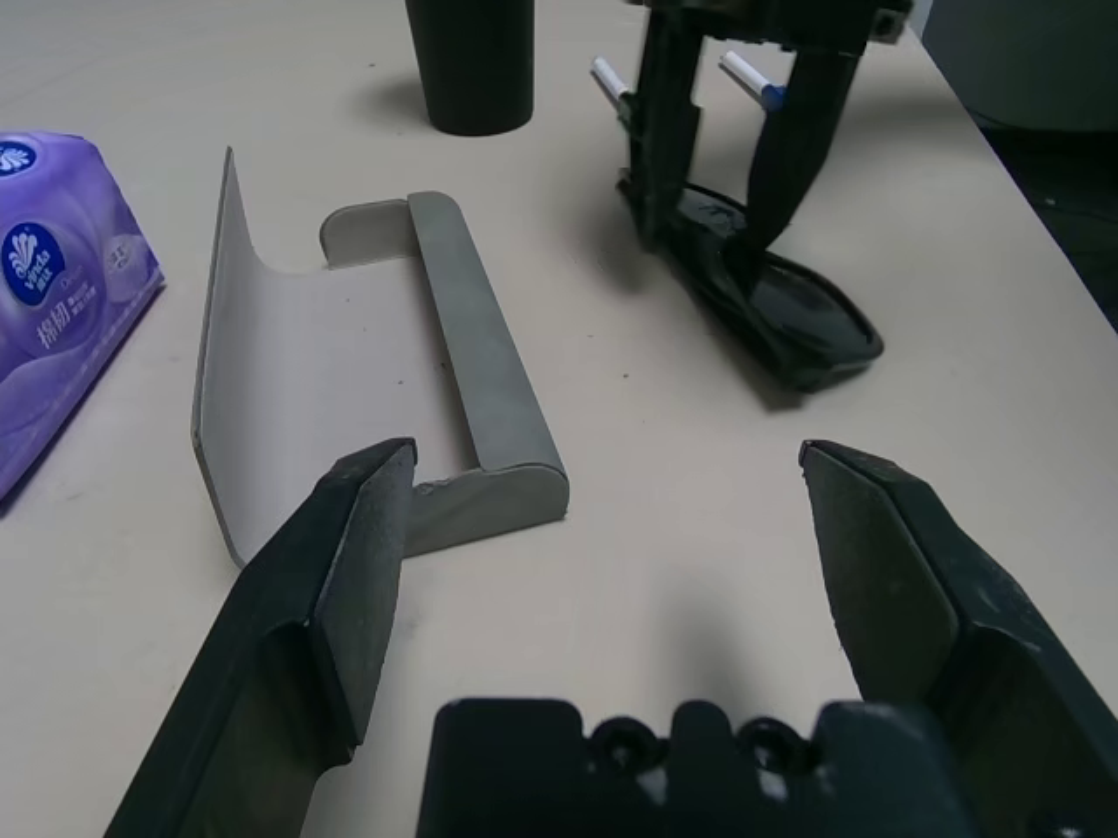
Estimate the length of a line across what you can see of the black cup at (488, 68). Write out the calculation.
True size: about 6.2 cm
Edges: (418, 68), (533, 68)
Size in the image = 533 - 418 = 115 px
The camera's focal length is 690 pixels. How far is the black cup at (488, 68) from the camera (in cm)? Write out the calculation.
Distance = focal length * true size / size in the image = 690 * 6.2 / 115 = 37.2 cm
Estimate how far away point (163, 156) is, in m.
0.370
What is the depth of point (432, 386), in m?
0.229
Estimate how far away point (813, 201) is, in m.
0.313
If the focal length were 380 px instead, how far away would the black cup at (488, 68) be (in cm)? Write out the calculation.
Distance = focal length * true size / size in the image = 380 * 6.2 / 115 = 20.5 cm
